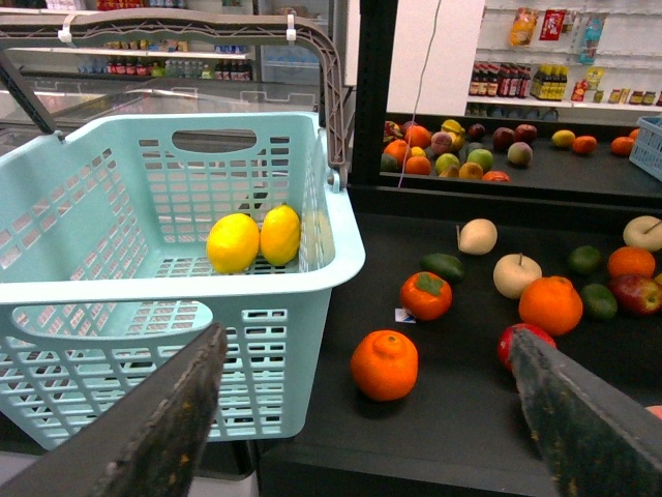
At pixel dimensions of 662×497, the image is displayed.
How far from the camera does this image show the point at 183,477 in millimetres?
83

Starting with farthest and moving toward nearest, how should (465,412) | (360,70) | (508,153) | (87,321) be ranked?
(508,153), (360,70), (465,412), (87,321)

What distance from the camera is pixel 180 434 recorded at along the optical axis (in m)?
0.08

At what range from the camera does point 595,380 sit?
0.08 metres

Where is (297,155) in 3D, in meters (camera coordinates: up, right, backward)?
(0.125, -0.042, -0.534)

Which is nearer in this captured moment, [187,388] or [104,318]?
[187,388]

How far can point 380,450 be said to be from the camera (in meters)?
0.51

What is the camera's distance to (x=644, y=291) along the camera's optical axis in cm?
72.8

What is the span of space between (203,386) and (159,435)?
0.02 meters

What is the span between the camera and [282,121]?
1.698ft

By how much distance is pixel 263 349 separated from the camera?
26.7 cm

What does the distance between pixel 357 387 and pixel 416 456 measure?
12.2 centimetres

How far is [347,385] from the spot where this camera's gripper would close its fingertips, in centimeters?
51.7

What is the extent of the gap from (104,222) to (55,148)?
0.10 metres

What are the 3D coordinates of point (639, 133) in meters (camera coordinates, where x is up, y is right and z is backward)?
(0.429, 1.114, -1.469)

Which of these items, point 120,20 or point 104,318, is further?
point 104,318

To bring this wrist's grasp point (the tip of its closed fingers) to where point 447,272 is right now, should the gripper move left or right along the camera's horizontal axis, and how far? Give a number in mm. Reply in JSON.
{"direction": "right", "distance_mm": 217}

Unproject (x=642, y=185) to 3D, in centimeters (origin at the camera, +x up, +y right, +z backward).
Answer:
(21.3, 100.2, -130.7)

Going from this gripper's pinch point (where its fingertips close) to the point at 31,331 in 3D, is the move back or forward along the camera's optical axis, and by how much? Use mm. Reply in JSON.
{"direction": "forward", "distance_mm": 137}

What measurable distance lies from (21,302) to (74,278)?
23.0 centimetres

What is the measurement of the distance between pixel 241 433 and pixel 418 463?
0.672 ft

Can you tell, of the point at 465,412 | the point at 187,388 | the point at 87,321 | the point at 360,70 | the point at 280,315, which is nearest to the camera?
the point at 187,388

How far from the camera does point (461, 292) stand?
0.79 metres

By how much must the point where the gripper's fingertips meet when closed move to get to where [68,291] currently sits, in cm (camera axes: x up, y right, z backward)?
(0.2, -14.1, -10.5)

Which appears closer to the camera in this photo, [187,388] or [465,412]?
[187,388]

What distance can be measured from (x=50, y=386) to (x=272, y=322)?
18.9 centimetres

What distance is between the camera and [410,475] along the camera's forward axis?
0.42 m
